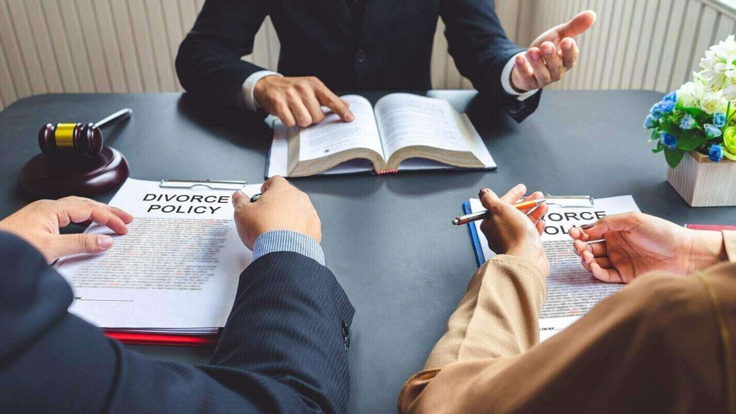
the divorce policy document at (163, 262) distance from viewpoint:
1.121 metres.
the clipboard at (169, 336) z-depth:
1.009 metres.
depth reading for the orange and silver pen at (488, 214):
1.183 metres.
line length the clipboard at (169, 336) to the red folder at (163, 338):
0.007 metres.
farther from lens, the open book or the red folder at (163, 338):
The open book.
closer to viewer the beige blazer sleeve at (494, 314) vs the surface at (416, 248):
The beige blazer sleeve at (494, 314).
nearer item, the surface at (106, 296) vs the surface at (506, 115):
The surface at (106, 296).
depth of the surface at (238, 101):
1.628 metres.
